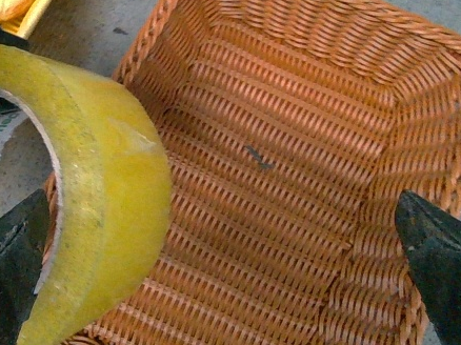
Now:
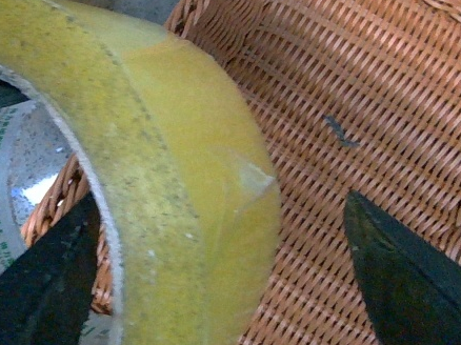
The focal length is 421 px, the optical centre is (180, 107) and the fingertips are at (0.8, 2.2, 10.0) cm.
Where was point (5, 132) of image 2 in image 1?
out of view
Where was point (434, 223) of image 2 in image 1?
[342, 223]
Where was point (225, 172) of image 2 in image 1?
[119, 132]
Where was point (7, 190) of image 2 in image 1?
out of view
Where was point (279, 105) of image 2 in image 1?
[208, 142]
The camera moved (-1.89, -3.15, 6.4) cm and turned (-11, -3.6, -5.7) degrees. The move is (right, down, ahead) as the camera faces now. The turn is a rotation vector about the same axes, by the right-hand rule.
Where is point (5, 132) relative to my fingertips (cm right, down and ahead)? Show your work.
Same point in image 1: out of view, so can't triangulate
Depth by eye: about 14.3 cm
Right of the camera = (x - centre x) * depth / focal length = (5 - 180) * 14.3 / 421 = -5.9 cm
Down from the camera = (y - centre y) * depth / focal length = (132 - 107) * 14.3 / 421 = 0.8 cm
From the fingertips = (right, down, depth) - fingertips = (-5.9, 0.8, 14.3) - (0.8, 2.2, 10.0) = (-6.7, -1.4, 4.3) cm
Between the fingers? no
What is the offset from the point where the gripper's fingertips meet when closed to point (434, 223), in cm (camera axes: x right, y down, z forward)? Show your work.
Same point in image 1: (342, 223)
Lens distortion: small
Without the rotation = (342, 223) rotated by (11, 3.6, 5.7) degrees = (358, 158)
Disparity in x = 358 - 434 = -76 px
Pixels from centre = 358 - 180 = 178 px
Depth = (focal length * move right - pixels from centre * move ahead) / disparity = (421 * (-1.89) - 178 * 6.4) / (-76) = (-795.69 - 1139.2) / (-76) = -1934.89 / (-76) = 25.5 cm
Right of the camera = (x - centre x) * depth / focal length = (434 - 180) * 25.5 / 421 = 15.4 cm
Down from the camera = (y - centre y) * depth / focal length = (223 - 107) * 25.5 / 421 = 7.0 cm
From the fingertips = (right, down, depth) - fingertips = (15.4, 7.0, 25.5) - (0.8, 2.2, 10.0) = (14.6, 4.8, 15.5) cm
Between the fingers? no
